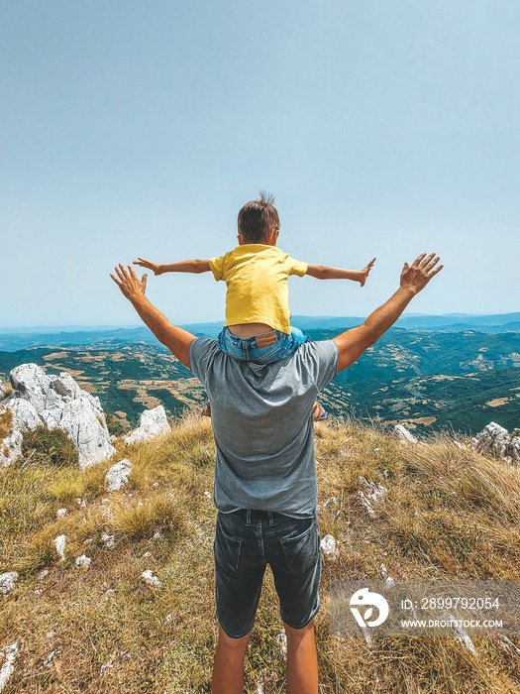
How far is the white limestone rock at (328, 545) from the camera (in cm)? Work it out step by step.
Edges: (329, 533), (329, 556)
Actual size: about 29.5 cm
Size in the image = 556 - 533 = 23 px
Focal length: about 270 px
Distance = focal length * actual size / size in the image = 270 * 29.5 / 23 = 346.3 cm
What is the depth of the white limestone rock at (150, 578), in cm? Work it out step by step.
Edges: (144, 571), (159, 587)
Actual size: about 26.5 cm
Size in the image = sqrt((159 - 144)^2 + (587 - 571)^2) = 22 px
Distance = focal length * actual size / size in the image = 270 * 26.5 / 22 = 325.2 cm
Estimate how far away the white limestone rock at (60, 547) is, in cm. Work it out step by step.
Edges: (63, 534), (61, 560)
Actual size: about 34.4 cm
Size in the image = sqrt((63 - 61)^2 + (560 - 534)^2) = 26 px
Distance = focal length * actual size / size in the image = 270 * 34.4 / 26 = 357.2 cm
